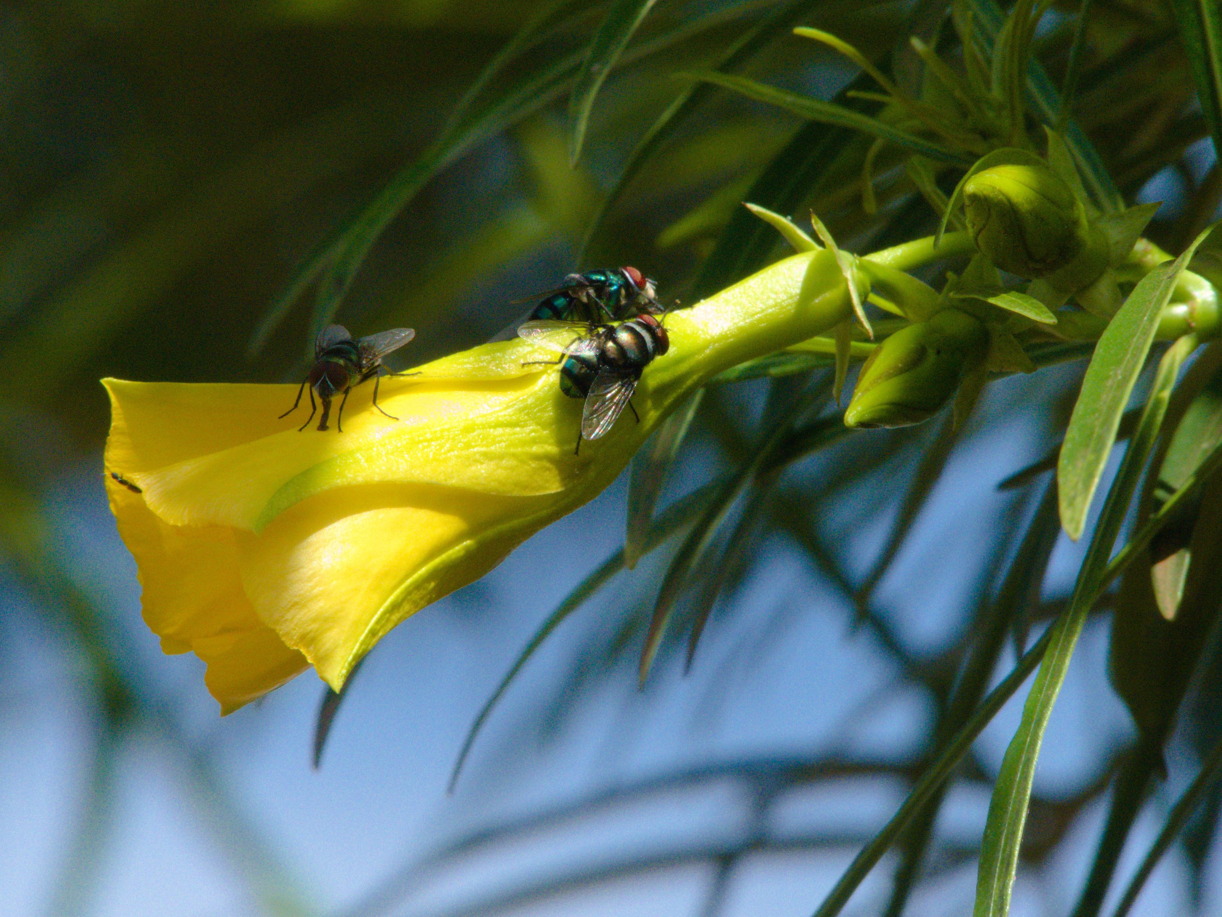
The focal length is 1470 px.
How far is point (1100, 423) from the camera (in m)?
0.082
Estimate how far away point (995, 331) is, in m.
0.099
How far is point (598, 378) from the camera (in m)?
0.098
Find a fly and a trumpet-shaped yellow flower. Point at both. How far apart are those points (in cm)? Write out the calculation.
Fly: at (594, 299), depth ≈ 11.7 cm
Trumpet-shaped yellow flower: at (391, 487), depth ≈ 9.4 cm
Offset across the image ≈ 1.9 cm
Depth offset = 11.7 − 9.4 = 2.3 cm
Distance = √(offset across the image² + depth offset²) = √(1.9² + 2.3²) = 3.0 cm
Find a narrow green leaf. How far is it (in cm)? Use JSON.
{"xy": [581, 597], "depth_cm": 13.3}
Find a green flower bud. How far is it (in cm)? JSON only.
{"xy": [917, 370], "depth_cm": 9.8}
